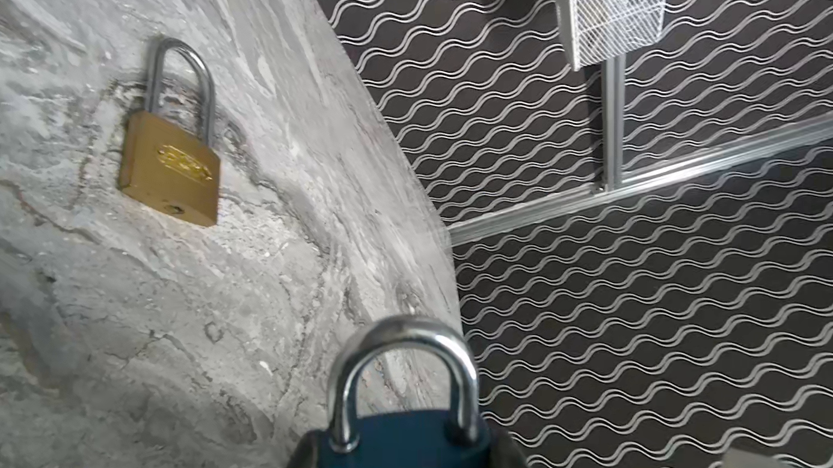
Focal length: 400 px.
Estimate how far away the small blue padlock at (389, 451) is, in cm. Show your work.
Real span: about 3.5 cm
Edges: (320, 451), (488, 451)
Span in pixels = 488 - 320 = 168 px
Depth = focal length * real span / span in pixels = 400 * 3.5 / 168 = 8.3 cm
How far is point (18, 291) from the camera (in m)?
0.16
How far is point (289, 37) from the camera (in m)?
0.44
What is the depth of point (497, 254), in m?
0.99
